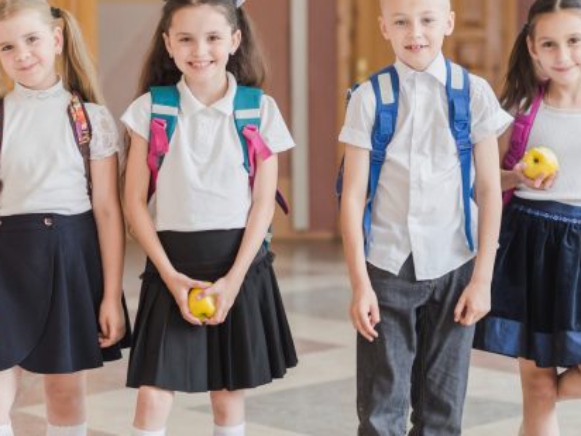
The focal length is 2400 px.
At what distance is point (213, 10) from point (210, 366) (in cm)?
72

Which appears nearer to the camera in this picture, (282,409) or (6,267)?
(6,267)

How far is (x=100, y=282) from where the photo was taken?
16.3ft

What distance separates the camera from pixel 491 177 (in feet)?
15.7

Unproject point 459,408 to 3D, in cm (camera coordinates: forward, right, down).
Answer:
(490, 34, 39)

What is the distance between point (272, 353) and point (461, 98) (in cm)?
67

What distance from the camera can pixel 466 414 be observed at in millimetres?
7225

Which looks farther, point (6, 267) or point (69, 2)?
point (69, 2)

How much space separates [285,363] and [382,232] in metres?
0.42

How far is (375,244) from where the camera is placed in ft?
15.8

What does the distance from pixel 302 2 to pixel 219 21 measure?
9880 millimetres

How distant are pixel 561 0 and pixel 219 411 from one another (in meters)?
1.14

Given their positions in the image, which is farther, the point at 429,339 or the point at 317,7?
the point at 317,7

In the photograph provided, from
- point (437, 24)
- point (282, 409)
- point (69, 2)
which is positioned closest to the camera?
point (437, 24)

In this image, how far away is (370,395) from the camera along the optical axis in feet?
15.8

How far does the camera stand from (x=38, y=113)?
16.1 feet

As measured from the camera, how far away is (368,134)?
4734 mm

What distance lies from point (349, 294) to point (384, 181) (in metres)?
6.48

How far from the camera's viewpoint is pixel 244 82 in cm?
505

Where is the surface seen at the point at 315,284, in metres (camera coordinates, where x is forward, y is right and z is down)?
(11.70, 0.12, 0.32)

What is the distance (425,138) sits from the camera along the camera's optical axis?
4760 millimetres

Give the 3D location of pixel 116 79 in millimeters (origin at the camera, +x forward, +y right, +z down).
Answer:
(14611, -1060, -841)

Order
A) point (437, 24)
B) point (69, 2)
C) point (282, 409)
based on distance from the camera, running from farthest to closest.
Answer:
point (69, 2) > point (282, 409) > point (437, 24)
